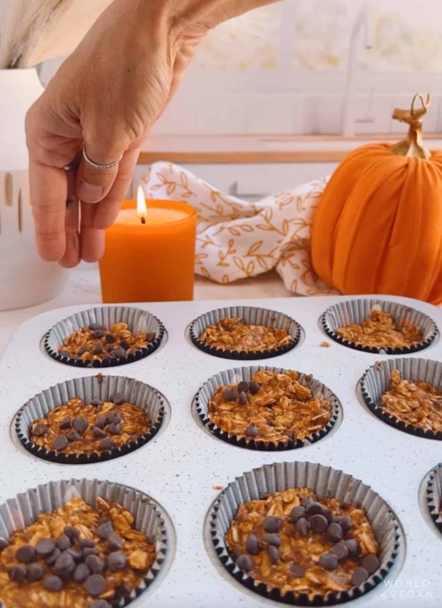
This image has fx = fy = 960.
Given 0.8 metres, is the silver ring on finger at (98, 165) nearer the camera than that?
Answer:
Yes.
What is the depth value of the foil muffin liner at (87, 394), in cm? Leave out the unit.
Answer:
51.9
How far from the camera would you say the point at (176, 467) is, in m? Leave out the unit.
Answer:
0.450
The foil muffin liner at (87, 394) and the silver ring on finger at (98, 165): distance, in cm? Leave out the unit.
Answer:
12.3
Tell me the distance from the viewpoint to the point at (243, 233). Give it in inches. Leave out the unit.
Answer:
26.3
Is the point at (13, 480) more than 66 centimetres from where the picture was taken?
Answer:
No.
